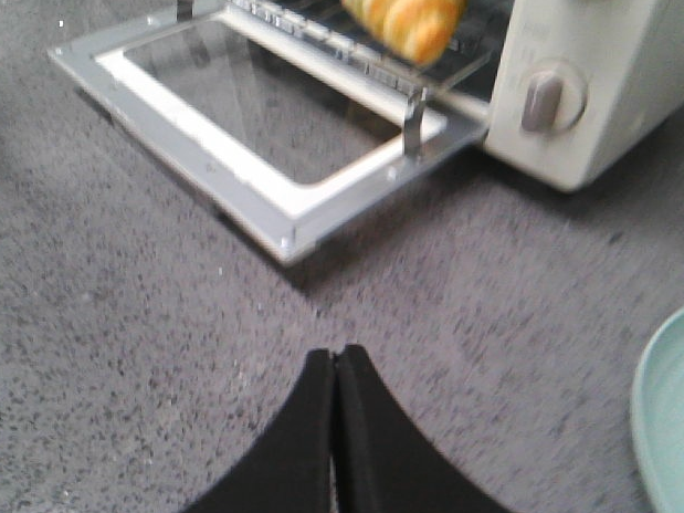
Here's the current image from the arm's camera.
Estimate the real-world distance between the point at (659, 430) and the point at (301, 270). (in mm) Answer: 183 mm
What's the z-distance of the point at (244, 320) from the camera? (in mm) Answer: 276 mm
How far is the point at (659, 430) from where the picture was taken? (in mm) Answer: 233 mm
